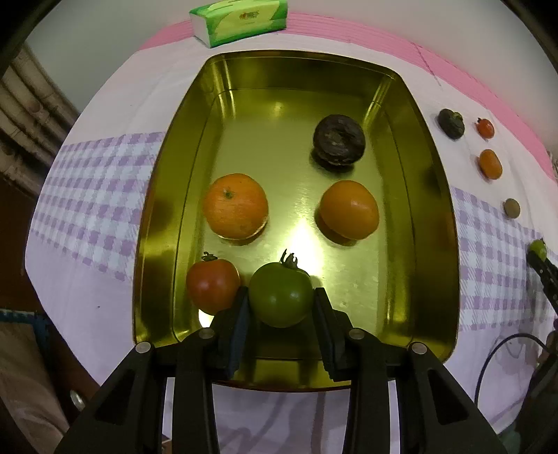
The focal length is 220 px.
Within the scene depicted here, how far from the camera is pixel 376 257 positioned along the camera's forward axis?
0.140 metres

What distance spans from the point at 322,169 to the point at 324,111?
67mm

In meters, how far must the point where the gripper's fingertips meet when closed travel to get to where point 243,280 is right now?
0.024

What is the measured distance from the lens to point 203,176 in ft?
0.500

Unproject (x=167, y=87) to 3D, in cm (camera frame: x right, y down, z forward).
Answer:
(-13.6, -17.9, 18.7)

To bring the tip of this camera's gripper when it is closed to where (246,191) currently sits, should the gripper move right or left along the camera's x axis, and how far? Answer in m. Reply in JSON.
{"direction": "left", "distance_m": 0.019}

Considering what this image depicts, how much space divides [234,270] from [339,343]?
0.070 metres

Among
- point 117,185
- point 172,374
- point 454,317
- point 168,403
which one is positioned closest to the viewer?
point 172,374

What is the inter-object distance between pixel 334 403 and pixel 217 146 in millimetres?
215

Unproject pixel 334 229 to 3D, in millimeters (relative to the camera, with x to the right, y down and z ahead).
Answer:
(34, -4, 129)

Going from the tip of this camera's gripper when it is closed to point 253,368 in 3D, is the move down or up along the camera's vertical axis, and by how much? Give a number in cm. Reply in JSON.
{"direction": "down", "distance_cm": 5.0}

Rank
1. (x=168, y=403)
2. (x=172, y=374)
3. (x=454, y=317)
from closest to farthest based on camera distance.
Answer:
(x=172, y=374) → (x=454, y=317) → (x=168, y=403)

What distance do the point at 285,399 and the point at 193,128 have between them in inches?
8.12

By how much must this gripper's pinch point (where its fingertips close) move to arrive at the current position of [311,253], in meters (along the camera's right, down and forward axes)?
(0.021, -0.024, 0.010)

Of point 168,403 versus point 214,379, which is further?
point 168,403

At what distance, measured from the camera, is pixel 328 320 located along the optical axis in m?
0.085

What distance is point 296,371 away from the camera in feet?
0.386

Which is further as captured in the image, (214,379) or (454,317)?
(454,317)

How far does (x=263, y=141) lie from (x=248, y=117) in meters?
0.033

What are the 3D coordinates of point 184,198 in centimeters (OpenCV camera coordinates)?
(-6.9, -2.7, 14.2)

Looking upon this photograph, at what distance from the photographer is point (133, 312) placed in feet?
0.277

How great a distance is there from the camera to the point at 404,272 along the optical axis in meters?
0.137

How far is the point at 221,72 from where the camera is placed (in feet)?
0.495

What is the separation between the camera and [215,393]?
0.371 ft

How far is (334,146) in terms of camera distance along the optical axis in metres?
0.140

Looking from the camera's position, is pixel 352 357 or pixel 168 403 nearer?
pixel 352 357

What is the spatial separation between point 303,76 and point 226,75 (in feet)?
0.240
